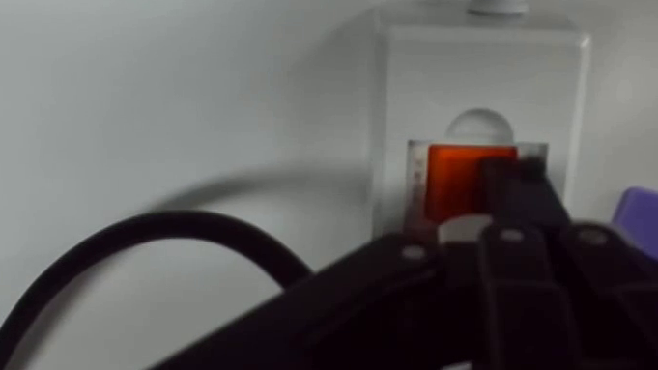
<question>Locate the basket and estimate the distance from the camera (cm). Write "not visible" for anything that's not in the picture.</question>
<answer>not visible</answer>
